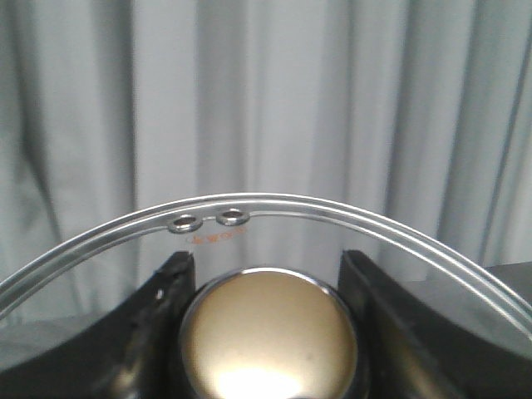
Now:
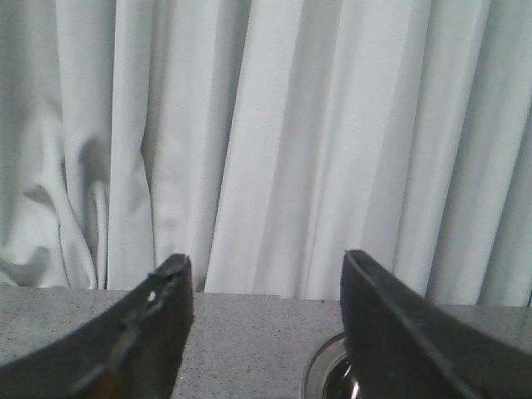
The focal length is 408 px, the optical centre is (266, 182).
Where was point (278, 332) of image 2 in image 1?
hidden
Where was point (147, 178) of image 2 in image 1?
[39, 186]
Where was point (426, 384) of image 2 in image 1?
on the gripper
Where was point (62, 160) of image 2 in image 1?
out of view
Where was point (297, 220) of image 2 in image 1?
hidden
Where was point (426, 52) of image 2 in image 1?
[354, 9]
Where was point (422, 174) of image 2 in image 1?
[360, 147]
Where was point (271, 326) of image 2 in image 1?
hidden
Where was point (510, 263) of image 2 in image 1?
[453, 225]
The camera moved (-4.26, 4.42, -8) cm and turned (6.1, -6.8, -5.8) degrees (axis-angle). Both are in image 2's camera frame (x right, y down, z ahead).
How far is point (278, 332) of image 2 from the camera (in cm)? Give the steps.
In image 1: hidden, so can't triangulate
Depth by eye ≈ 60.2 cm
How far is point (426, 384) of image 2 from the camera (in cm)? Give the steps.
In image 1: it moves with the camera, so can't triangulate
Depth by eye ≈ 6.3 cm
